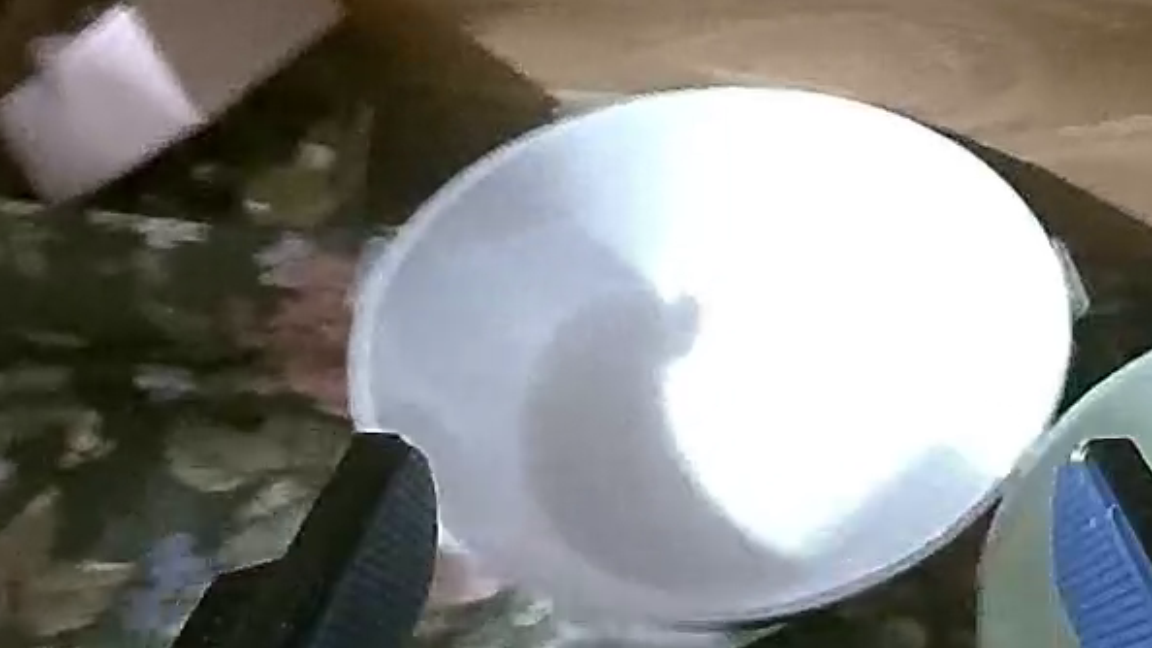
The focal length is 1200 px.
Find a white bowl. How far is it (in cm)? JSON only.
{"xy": [710, 357], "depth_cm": 29.5}
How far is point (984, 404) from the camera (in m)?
0.234
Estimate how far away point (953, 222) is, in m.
0.264
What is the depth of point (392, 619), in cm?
9.8
